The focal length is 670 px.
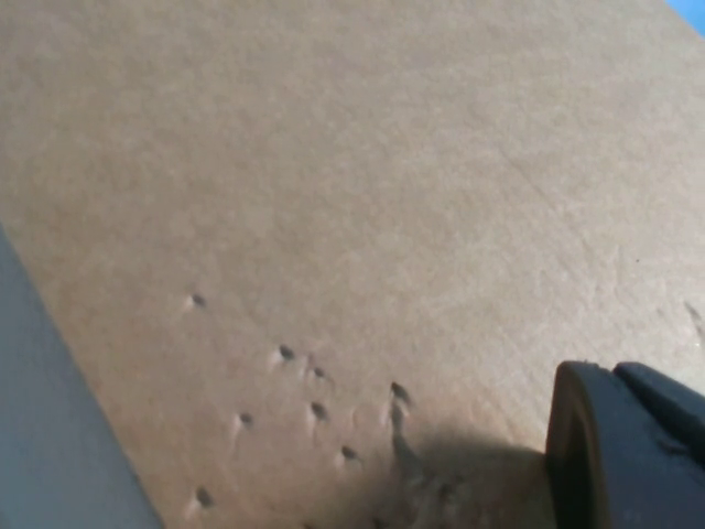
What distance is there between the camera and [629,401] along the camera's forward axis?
101 millimetres

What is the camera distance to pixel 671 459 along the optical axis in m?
0.086

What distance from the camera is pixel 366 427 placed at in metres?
0.130

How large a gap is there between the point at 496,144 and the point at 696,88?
5.30 inches

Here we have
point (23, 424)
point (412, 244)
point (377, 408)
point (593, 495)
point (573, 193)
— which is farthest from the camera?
point (573, 193)

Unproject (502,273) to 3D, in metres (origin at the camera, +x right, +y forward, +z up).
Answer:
(0.040, 0.170, 0.000)

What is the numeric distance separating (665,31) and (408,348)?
0.793 feet

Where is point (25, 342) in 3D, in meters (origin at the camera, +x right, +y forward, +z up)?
(-0.054, 0.114, -0.012)

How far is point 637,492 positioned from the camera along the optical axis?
78mm

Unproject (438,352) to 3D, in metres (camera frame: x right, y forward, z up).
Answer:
(0.021, 0.148, -0.017)

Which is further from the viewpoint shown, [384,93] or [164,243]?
[384,93]

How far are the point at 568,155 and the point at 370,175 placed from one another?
78mm

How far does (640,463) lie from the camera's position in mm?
84

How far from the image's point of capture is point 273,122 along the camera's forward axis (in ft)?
0.556

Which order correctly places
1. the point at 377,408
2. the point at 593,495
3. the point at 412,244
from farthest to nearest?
1. the point at 412,244
2. the point at 377,408
3. the point at 593,495

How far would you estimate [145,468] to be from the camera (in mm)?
110

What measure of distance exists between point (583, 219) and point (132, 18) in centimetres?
13.6

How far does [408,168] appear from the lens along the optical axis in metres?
0.180

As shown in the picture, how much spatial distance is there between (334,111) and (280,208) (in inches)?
1.65

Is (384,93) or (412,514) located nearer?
(412,514)

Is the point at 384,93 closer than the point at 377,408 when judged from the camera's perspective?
No

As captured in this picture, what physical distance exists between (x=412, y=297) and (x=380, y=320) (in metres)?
0.012

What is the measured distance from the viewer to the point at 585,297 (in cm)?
17.8
